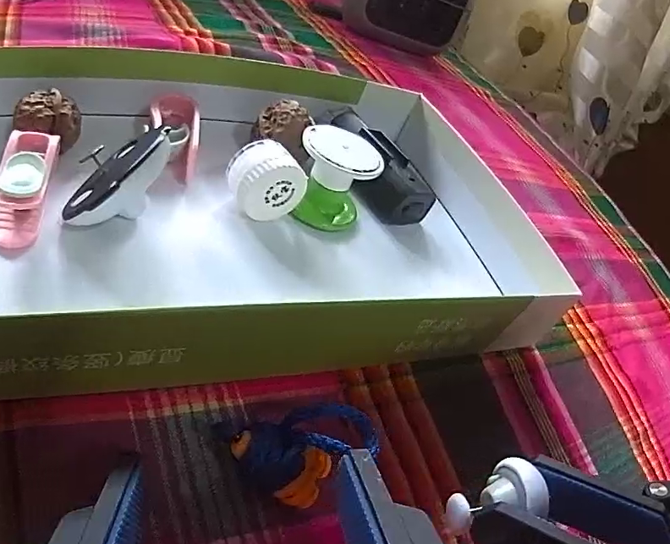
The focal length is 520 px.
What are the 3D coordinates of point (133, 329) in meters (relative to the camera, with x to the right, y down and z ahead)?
(-0.045, 0.013, 0.110)

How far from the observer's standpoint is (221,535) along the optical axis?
0.116m

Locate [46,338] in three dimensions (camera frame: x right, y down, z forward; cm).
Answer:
(-6.3, 1.4, 10.1)

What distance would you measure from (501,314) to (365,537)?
11.0cm

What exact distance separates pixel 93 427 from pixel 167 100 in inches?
5.77

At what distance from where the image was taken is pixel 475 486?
0.517ft

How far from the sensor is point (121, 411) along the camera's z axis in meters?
0.126

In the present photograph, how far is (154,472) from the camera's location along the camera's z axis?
0.119m

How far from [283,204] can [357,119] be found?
0.075 m

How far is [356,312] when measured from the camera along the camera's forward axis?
14.1 cm

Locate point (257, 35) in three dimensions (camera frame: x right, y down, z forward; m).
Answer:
(-0.050, -0.173, 0.350)

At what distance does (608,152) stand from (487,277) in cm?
89.4

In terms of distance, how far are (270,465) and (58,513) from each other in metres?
0.055

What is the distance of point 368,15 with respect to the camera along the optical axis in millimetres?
434

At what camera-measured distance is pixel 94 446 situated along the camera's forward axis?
0.384 ft

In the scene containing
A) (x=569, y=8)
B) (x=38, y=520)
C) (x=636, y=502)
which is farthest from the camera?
(x=569, y=8)

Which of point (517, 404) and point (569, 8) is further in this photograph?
point (569, 8)

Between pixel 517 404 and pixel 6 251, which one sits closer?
pixel 6 251

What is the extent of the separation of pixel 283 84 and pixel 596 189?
32.3 cm

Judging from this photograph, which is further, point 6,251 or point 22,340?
point 6,251

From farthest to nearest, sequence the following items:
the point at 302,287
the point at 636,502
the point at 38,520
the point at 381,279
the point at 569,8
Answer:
the point at 569,8 → the point at 381,279 → the point at 302,287 → the point at 636,502 → the point at 38,520

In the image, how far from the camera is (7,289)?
13.4 cm

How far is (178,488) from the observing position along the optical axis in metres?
0.119
